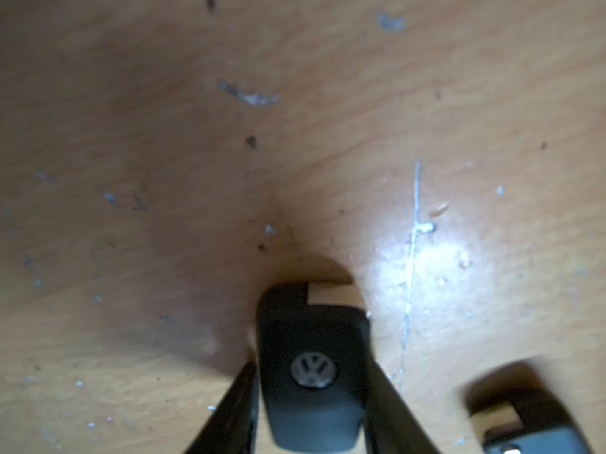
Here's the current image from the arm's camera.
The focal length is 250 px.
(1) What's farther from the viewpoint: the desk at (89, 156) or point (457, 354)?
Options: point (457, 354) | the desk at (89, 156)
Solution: point (457, 354)
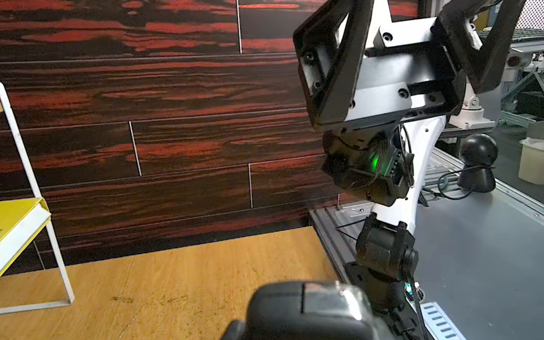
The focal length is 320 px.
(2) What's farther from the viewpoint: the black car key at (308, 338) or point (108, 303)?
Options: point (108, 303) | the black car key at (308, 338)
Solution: point (108, 303)
